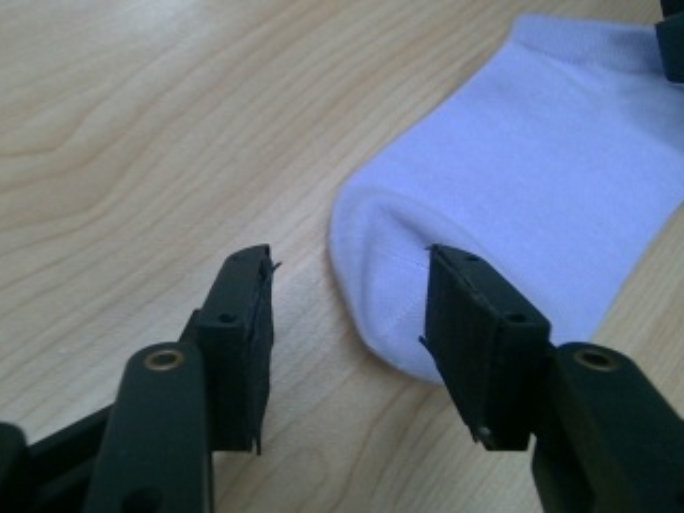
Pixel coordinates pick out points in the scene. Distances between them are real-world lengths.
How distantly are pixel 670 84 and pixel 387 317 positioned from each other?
154 millimetres

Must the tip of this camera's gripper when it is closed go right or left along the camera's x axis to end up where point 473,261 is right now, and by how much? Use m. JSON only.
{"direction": "right", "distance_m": 0.025}

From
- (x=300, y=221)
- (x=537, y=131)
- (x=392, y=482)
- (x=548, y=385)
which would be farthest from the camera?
(x=537, y=131)

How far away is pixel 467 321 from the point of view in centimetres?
8.3

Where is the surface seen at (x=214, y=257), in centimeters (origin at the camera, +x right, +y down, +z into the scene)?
(-3.6, 0.0, 12.9)

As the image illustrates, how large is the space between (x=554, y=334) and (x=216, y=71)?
0.136 m

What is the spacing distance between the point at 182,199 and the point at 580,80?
15.5 centimetres

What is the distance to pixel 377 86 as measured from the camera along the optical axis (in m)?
0.168

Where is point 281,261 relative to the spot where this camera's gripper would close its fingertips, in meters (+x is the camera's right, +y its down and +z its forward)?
(-0.017, -0.006, 0.018)

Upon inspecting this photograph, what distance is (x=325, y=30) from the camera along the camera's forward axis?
0.578 ft

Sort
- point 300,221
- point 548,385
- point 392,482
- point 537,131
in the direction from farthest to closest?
point 537,131 > point 300,221 > point 392,482 > point 548,385

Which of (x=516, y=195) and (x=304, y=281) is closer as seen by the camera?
(x=304, y=281)

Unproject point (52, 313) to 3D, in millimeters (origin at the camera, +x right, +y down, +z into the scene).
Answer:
(-75, 15, 114)

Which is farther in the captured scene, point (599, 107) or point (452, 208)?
point (599, 107)

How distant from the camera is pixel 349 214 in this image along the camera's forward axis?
13.8 cm

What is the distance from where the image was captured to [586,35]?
7.43 inches

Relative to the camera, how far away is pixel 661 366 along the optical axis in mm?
140

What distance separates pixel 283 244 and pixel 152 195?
0.136 feet

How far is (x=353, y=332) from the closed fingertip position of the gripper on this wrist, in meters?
0.019

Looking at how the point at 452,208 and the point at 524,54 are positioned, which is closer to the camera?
the point at 452,208

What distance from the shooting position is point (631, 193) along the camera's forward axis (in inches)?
6.48

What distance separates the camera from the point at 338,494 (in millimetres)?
110

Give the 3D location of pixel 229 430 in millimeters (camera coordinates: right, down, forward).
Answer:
(-19, 29, 75)

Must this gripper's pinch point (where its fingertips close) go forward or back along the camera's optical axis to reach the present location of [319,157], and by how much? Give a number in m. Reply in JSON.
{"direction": "forward", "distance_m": 0.037}

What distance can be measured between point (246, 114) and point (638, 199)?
13.4 cm

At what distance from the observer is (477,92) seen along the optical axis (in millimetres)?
173

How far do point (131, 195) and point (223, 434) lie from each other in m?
0.085
